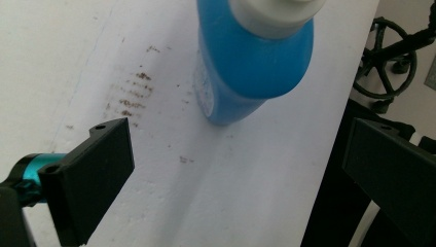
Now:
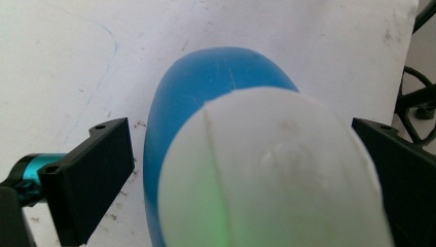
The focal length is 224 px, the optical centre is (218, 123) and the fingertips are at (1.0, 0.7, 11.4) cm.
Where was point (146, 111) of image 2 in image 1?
[159, 37]
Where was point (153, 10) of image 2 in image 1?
out of view
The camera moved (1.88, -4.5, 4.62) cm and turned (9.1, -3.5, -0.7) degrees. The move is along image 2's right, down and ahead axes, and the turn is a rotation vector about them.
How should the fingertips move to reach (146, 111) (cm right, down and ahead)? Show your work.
Same point in image 1: (159, 37)
Lens distortion: small
Without the rotation = (159, 37) rotated by (-9.1, 3.5, 0.7) degrees = (177, 76)
Disparity in y = 76 - 111 = -35 px
Pixels from centre = 76 - 123 = -47 px
Depth = (focal length × move down - pixels from centre × move ahead) / disparity = (224 × (-4.5) - (-47) × 4.62) / (-35) = (-1008 - (-217.14)) / (-35) = -790.86 / (-35) = 22.6 cm
Right of the camera = (x - centre x) × depth / focal length = (146 - 218) × 22.6 / 224 = -7.3 cm
Down from the camera = (y - centre y) × depth / focal length = (111 - 123) × 22.6 / 224 = -1.2 cm
Offset = (right, down, depth) - fingertips = (-7.3, -1.2, 22.6) - (1.0, 0.7, 11.4) = (-8.3, -1.9, 11.2) cm
Would the fingertips close on that exact spot? no
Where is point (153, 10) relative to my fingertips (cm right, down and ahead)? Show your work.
Same point in image 1: out of view, so can't triangulate
Estimated depth ≈ 25.1 cm
Right of the camera = (x - centre x) × depth / focal length = (153 - 218) × 25.1 / 224 = -7.3 cm
Down from the camera = (y - centre y) × depth / focal length = (10 - 123) × 25.1 / 224 = -12.7 cm
Offset = (right, down, depth) - fingertips = (-7.3, -12.7, 25.1) - (1.0, 0.7, 11.4) = (-8.3, -13.4, 13.7) cm
Would the fingertips close on that exact spot? no
